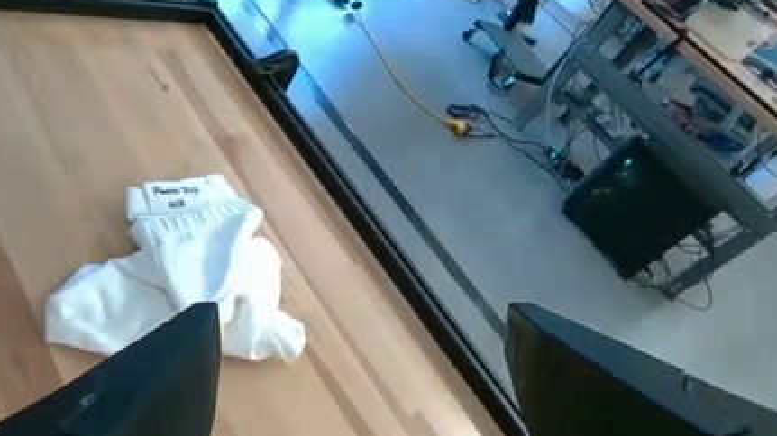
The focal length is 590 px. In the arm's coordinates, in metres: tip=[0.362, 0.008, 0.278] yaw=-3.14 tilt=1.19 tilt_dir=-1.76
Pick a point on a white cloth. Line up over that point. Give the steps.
White cloth: at (116, 298)
Spot straight below the gripper: below the image
Gap right in the image ≈ -0.040 m
Gap up in the image ≈ 0.192 m
Image right, in the arm's axes = (cos(yaw), sin(yaw)) = (cos(-3.14), sin(-3.14)) = (-1.000, -0.002)
Image up, in the arm's axes = (-sin(yaw), cos(yaw)) = (0.002, -1.000)
Move = gap right · image right + gap up · image up = -0.040 · (-1.000, -0.002) + 0.192 · (0.002, -1.000) = (0.040, -0.192) m
Goal = tip + move = (0.362, 0.008) + (0.040, -0.192) = (0.402, -0.184) m
Distance to move = √(0.040² + (-0.192)²) = 0.196 m
Already lined up (within 0.02 m)? 0.196 ≥ 0.02, so no
